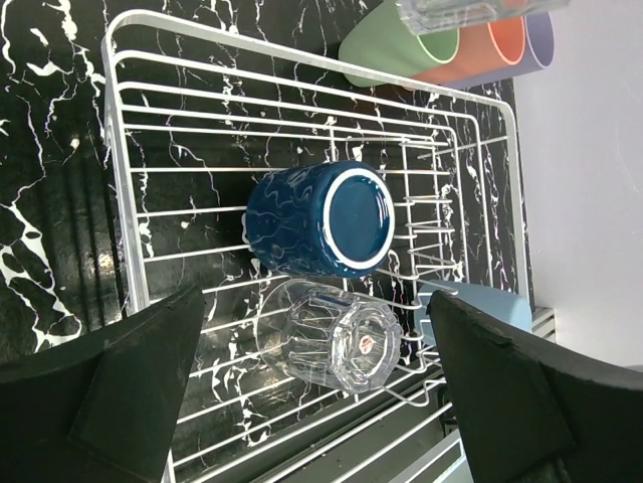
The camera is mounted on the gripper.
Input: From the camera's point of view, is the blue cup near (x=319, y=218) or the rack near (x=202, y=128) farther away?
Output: When the rack near (x=202, y=128) and the blue cup near (x=319, y=218) are compared by camera distance, the farther is the rack.
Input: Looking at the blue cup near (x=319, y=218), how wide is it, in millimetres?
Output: A grasp on the blue cup near (x=319, y=218) requires a jaw opening of about 76 mm.
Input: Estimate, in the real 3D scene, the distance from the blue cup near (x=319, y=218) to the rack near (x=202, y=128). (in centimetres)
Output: The actual distance between the blue cup near (x=319, y=218) and the rack near (x=202, y=128) is close to 13.9 cm.
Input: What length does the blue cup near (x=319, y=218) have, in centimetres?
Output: Taking its longest dimension, the blue cup near (x=319, y=218) measures about 11.4 cm.
